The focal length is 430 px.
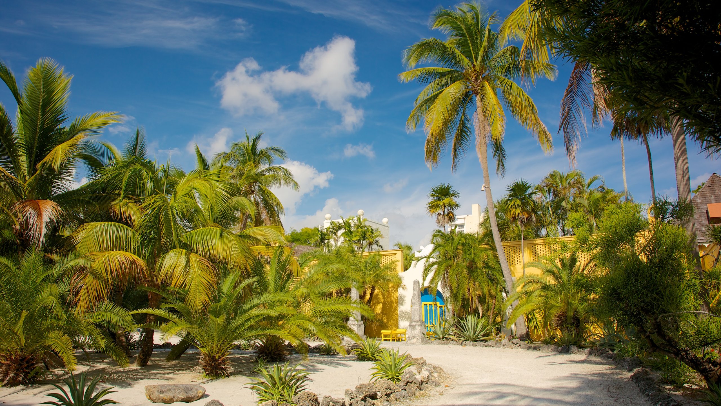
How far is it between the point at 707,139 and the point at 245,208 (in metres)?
10.8

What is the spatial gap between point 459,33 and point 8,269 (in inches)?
558

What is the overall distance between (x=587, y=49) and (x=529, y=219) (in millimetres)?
11434

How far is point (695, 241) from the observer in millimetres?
7312

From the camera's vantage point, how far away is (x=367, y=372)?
920 centimetres

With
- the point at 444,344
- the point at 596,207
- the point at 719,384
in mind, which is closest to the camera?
the point at 719,384

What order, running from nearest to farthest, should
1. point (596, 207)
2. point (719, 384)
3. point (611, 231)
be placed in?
point (719, 384)
point (611, 231)
point (596, 207)

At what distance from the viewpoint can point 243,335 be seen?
8.38 metres

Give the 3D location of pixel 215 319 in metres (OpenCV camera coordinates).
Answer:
(-2.65, 2.12, 7.83)

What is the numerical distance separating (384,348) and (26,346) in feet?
22.2

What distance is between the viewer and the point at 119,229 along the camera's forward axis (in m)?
8.66

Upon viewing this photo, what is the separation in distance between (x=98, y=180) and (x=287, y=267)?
15.5 ft

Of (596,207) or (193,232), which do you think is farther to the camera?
(596,207)

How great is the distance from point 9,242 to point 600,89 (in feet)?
43.7

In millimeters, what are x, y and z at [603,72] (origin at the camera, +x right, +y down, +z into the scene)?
(2688, -1444, 4750)

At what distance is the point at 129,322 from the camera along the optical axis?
25.7 feet

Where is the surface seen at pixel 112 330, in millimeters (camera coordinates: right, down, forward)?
(-5295, 2718, 9156)

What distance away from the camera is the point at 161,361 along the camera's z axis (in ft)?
33.5

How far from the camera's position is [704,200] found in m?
20.5

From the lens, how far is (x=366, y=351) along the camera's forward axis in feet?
36.0

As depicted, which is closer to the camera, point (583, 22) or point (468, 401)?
point (583, 22)

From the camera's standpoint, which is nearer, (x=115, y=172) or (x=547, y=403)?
(x=547, y=403)

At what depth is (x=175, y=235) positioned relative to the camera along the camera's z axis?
8.43 metres
